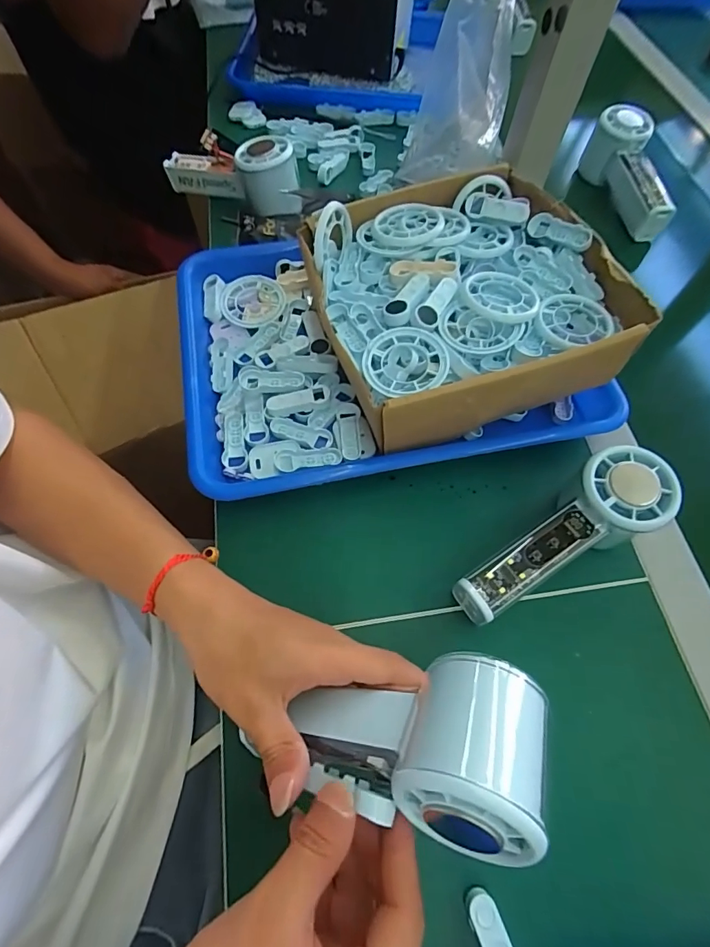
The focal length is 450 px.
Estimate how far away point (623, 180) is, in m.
0.454
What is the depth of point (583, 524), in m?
0.274
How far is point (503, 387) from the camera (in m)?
0.312
